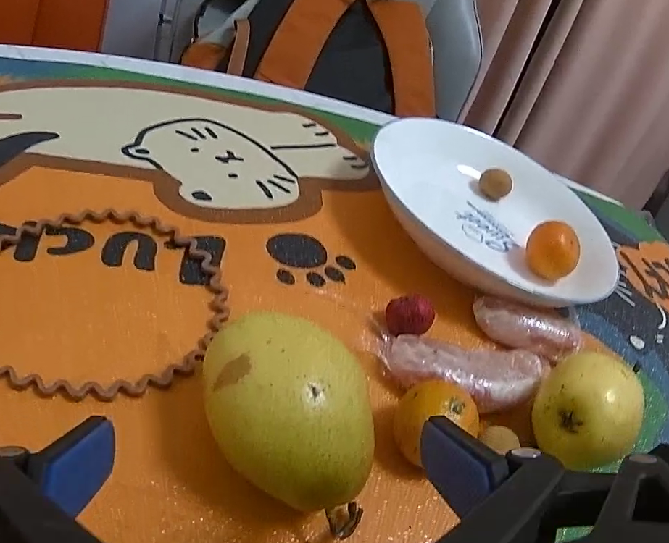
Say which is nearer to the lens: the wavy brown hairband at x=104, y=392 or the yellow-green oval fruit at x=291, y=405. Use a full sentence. In the comparison between the wavy brown hairband at x=104, y=392 and the yellow-green oval fruit at x=291, y=405, the closer to the camera is the yellow-green oval fruit.
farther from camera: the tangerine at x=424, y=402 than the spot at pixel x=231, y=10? no
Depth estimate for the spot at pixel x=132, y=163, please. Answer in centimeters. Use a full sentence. In this image, the depth of the spot at pixel x=132, y=163 is roughly 33.6 centimeters.
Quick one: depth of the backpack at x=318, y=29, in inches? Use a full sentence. From the lens, the backpack at x=318, y=29 is about 27.4 inches away.
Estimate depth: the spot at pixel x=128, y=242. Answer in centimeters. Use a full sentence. The estimated depth of the spot at pixel x=128, y=242 from the camera is 28.3 centimeters.
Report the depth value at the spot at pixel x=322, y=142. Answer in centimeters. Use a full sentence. The spot at pixel x=322, y=142 has a depth from the camera of 43.4 centimeters.
